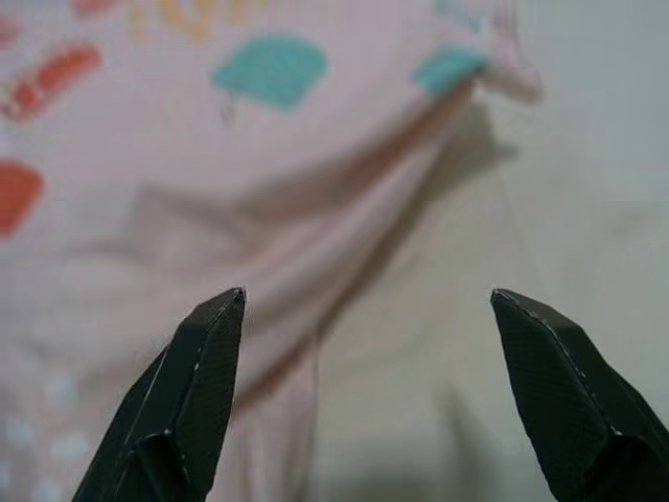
The camera's distance to the spot at (x=510, y=266) comes out to 254 millimeters.
Relative to the camera, the spot at (x=517, y=241) sits at a depth of 264 millimeters.
The spot at (x=571, y=296) lies at roughly 231 millimeters from the camera.
The distance between the lens and the spot at (x=175, y=183) is 198 millimeters.
Straight-line distance, the spot at (x=179, y=255) to the spot at (x=49, y=381): 70 millimeters.
Straight-line distance, the spot at (x=510, y=266) to the spot at (x=427, y=280): 50 millimeters.
In this image, the depth of the spot at (x=179, y=255) is roughly 194 millimeters.
